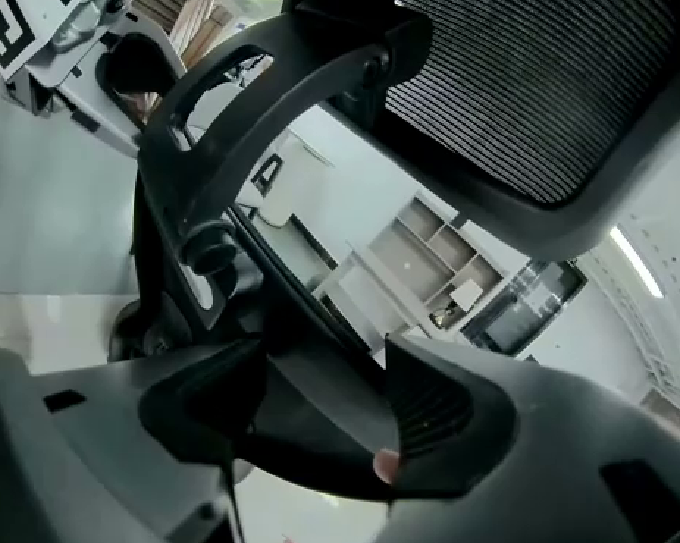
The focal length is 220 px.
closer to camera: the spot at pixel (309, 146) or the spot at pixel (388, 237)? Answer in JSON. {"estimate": "spot at pixel (309, 146)"}
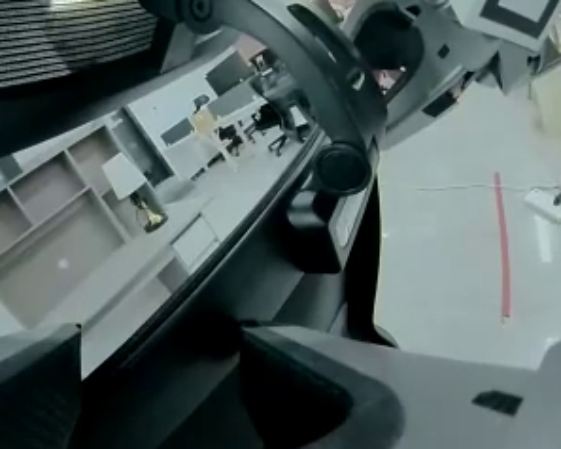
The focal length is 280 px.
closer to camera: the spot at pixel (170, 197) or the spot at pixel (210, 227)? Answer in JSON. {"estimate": "spot at pixel (210, 227)"}
